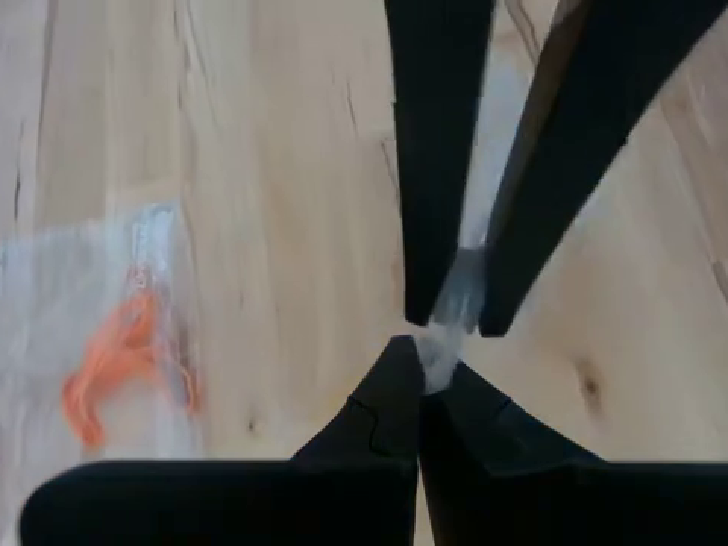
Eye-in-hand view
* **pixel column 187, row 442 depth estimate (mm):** 226
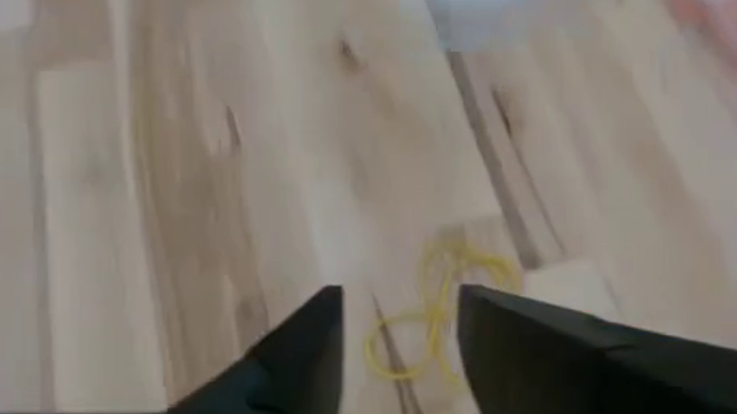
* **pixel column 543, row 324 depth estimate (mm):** 77
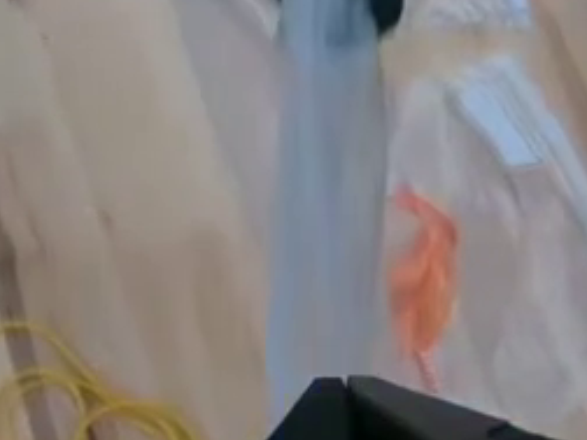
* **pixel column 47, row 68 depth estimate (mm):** 293
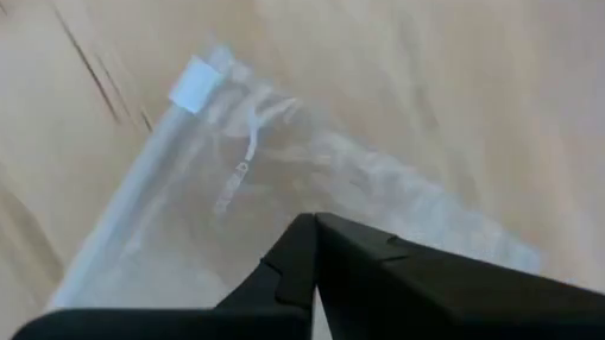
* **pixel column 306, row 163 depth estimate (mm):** 125
